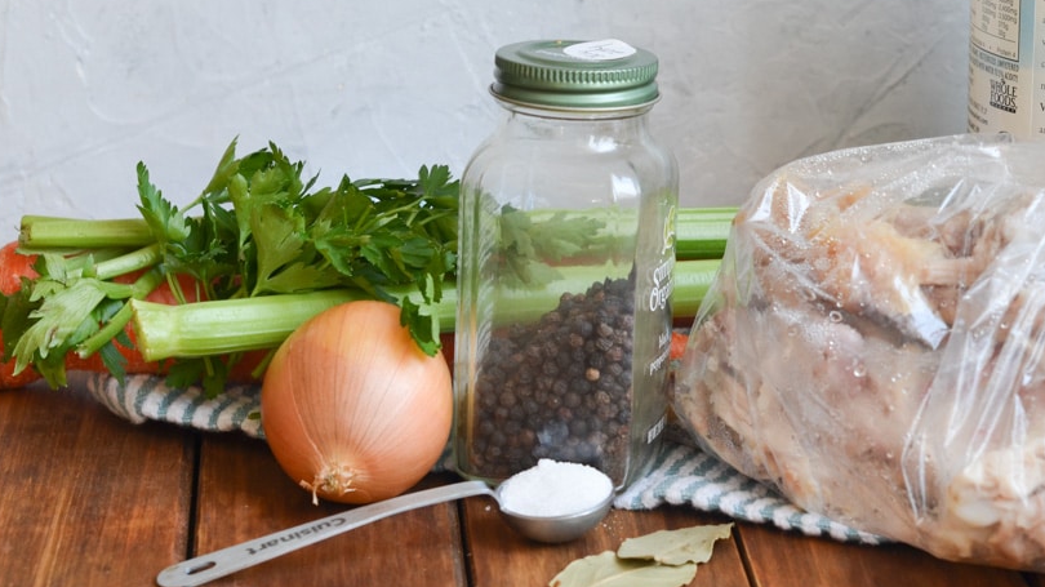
**Question:** Estimate the distance between the camera and the spot at (640, 395). A rough figure will do.
**Answer:** Its depth is about 25 inches.

**Question:** What distance is there between the carrot at (8, 284) and the striped kitchen towel at (652, 492)? A rough figure will do.
**Answer:** I'd say 8 inches.

**Question:** Using depth, how far is the metal measuring spoon at (369, 515) from the yellow onion at (356, 405)? A rough figure will do.
**Answer:** Somewhere around 1 inch.

**Question:** What's the camera depth reading for the carrot at (8, 284)? A rough figure will do.
**Answer:** The camera is 27 inches from the carrot at (8, 284).

